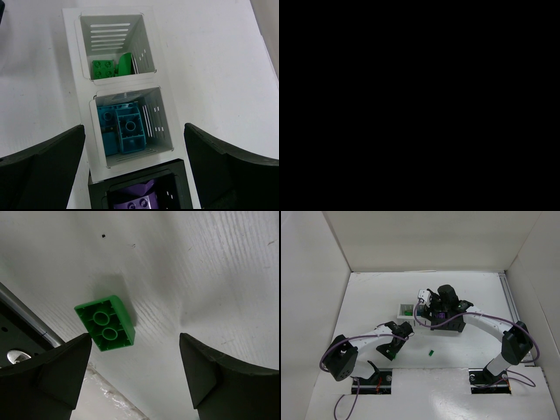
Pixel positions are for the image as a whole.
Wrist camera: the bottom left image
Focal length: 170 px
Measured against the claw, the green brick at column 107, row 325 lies left.
